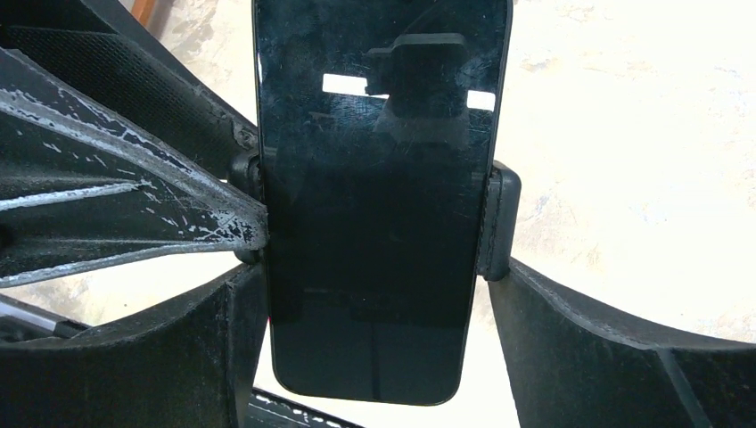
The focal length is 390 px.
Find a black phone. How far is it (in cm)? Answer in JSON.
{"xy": [382, 70], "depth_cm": 10.8}
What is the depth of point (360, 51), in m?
0.11
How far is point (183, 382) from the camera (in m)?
0.08
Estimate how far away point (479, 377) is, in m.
0.33
